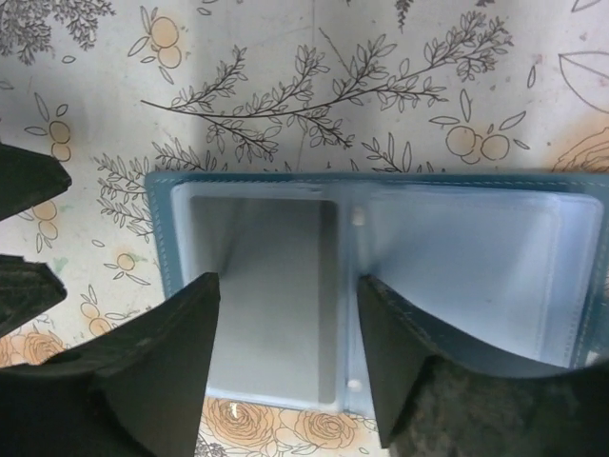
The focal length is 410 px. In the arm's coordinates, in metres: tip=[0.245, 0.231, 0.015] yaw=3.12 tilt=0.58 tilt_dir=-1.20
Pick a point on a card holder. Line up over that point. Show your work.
Card holder: pixel (486, 245)
Where the gripper would land: (292, 275)
Gap right in the picture ≈ 0.067 m
Gap up in the picture ≈ 0.017 m
Picture right, in the arm's axes = (cos(yaw), sin(yaw)) = (cos(3.12), sin(3.12)) = (-1.000, 0.022)
Picture up, in the arm's axes = (-sin(yaw), cos(yaw)) = (-0.022, -1.000)
Move = gap right × picture right + gap up × picture up = 0.067 × (-1.000, 0.022) + 0.017 × (-0.022, -1.000) = (-0.067, -0.016) m
Goal = tip + move = (0.245, 0.231) + (-0.067, -0.016) = (0.178, 0.215) m
Distance to move = √((-0.067)² + (-0.016)²) = 0.069 m
Lined up before moving (within 0.02 m)? 0.069 ≥ 0.02, so no
